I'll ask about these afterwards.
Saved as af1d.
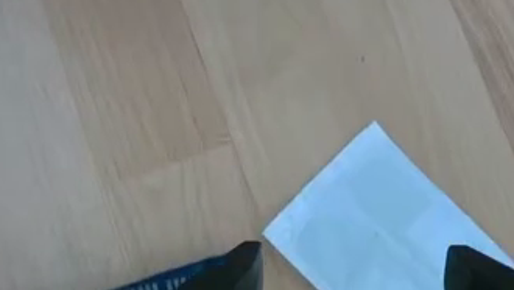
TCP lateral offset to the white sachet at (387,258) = 1.7 cm right
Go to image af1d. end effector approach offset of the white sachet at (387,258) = 5.8 cm
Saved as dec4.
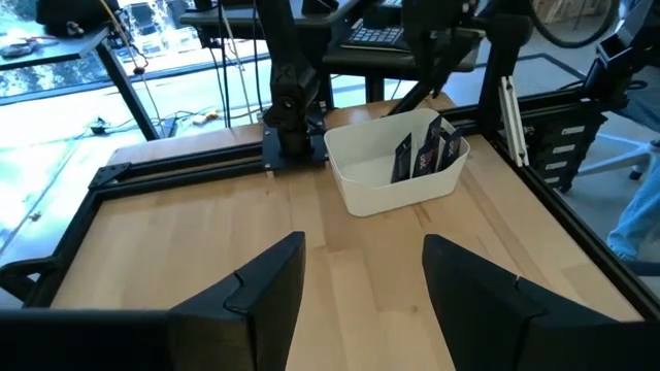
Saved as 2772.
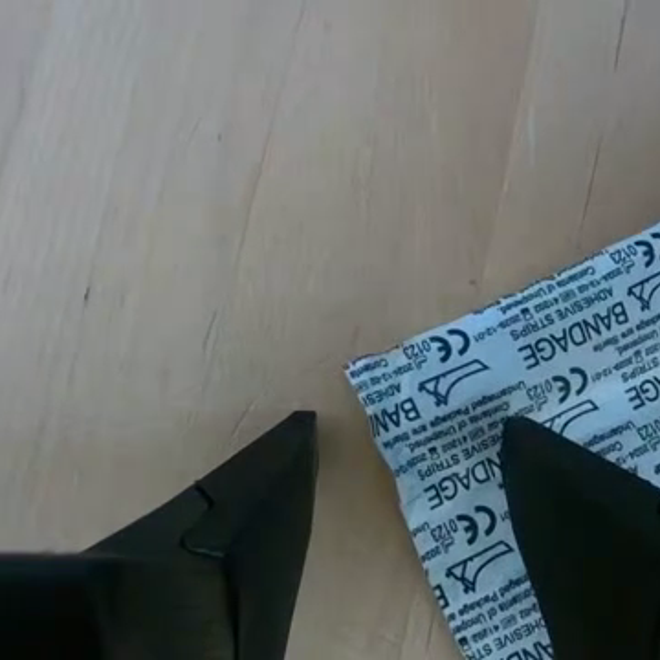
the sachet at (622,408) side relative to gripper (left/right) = Right
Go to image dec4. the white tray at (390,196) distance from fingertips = 39.0 cm
